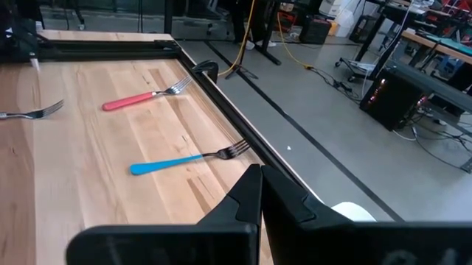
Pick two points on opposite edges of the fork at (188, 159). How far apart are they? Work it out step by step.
Real size: about 20.2 cm
Edge pixels: (131, 173), (249, 146)
Size in pixels = sqrt((249 - 131)^2 + (173 - 146)^2) = 121 px
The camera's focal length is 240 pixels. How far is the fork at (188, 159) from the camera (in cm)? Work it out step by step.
Distance from the camera = focal length * real size / size in pixels = 240 * 20.2 / 121 = 40.1 cm
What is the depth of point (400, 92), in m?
2.44
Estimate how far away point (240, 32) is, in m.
3.28
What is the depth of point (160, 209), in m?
0.31
